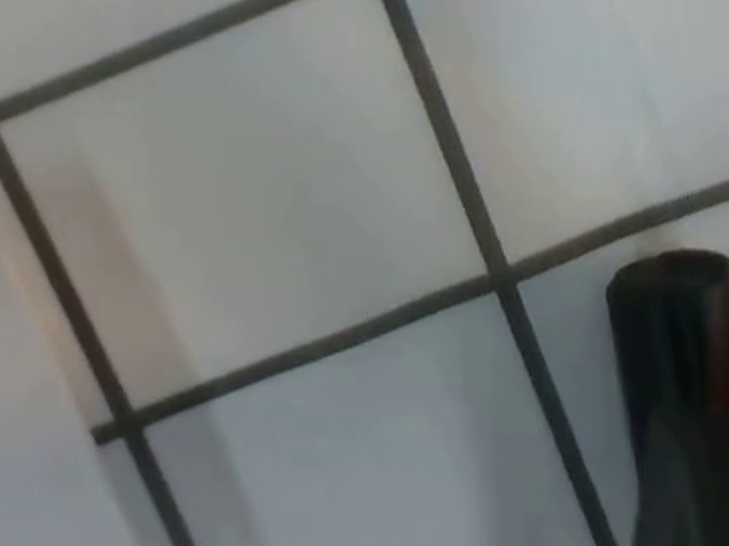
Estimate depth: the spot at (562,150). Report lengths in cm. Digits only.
14.0

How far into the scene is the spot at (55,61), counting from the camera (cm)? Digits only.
13.5

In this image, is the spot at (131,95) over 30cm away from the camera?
no

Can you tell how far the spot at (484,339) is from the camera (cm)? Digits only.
14.5

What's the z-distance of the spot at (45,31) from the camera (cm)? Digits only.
13.4

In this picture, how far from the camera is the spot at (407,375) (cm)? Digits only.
14.6

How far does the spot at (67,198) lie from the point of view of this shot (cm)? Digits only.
13.7

